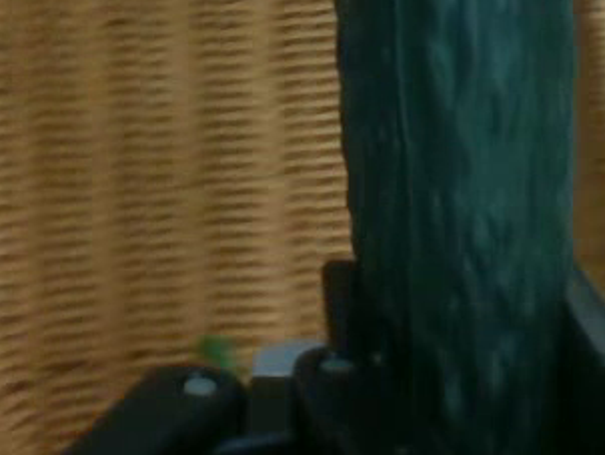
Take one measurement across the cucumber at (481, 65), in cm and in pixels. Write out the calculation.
Actual size ~ 2.9 cm
Edges: (341, 72), (575, 61)
Apparent size = sqrt((575 - 341)**2 + (72 - 61)**2) = 234 px
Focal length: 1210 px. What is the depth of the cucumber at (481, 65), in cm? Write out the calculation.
Distance from the camera = focal length * actual size / apparent size = 1210 * 2.9 / 234 = 15.0 cm
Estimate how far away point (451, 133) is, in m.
0.143
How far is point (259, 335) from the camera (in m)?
0.408
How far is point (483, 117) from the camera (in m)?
0.143
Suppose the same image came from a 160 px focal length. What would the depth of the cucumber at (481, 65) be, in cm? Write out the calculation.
Distance from the camera = focal length * actual size / apparent size = 160 * 2.9 / 234 = 2.0 cm
